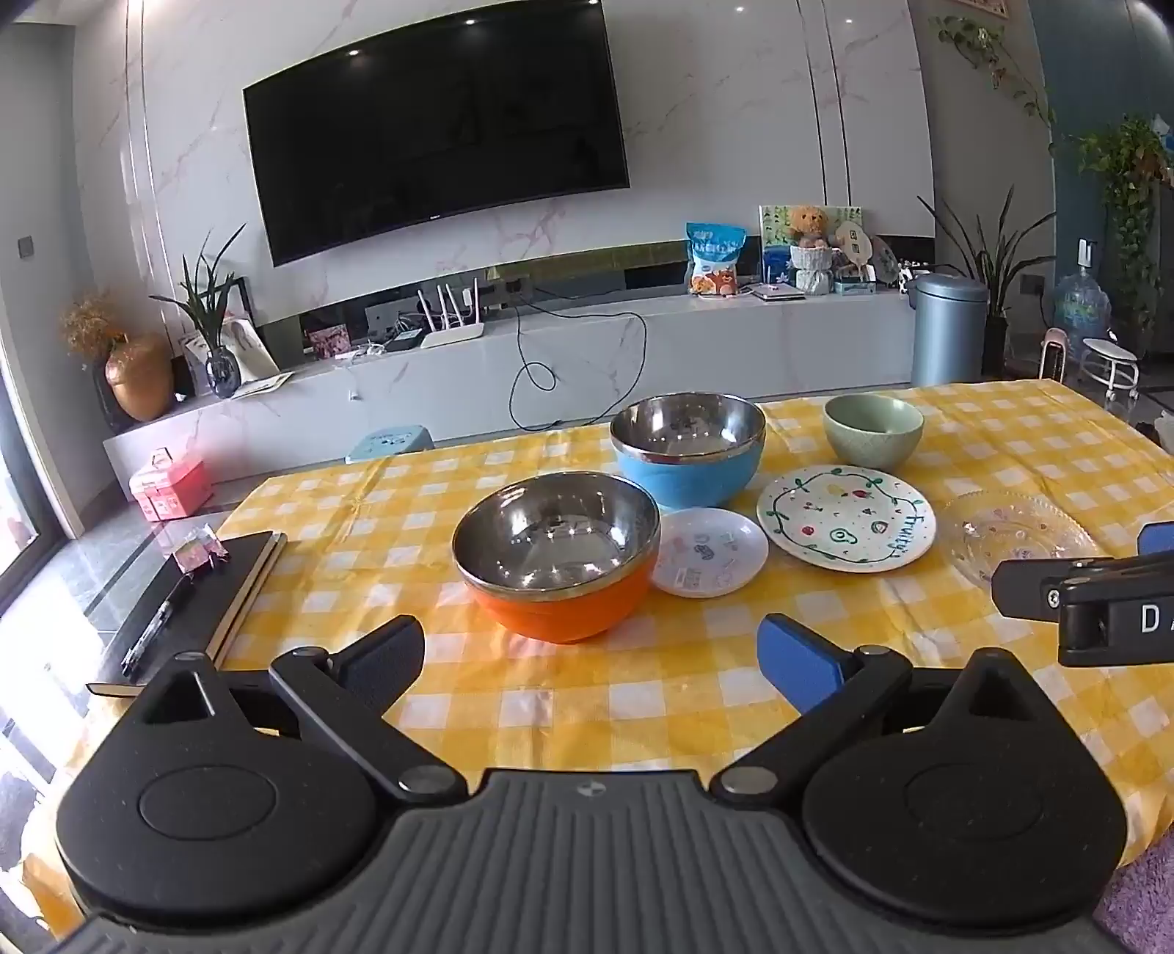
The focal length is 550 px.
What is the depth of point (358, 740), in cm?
6.8
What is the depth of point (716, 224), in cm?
159.1
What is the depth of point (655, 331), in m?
1.523
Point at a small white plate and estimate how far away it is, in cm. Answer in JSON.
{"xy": [708, 552], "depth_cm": 38.6}
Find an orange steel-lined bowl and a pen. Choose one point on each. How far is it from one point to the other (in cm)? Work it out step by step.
Orange steel-lined bowl: pixel (555, 554), depth: about 34.9 cm
Pen: pixel (148, 635), depth: about 32.8 cm
Difference across the image: about 34.7 cm
Depth difference = 34.9 - 32.8 = 2.1 cm
Straight-line distance = sqrt(difference across the image^2 + depth difference^2) = sqrt(34.7^2 + 2.1^2) = 34.8 cm
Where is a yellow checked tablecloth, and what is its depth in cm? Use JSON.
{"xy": [558, 704], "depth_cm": 29.1}
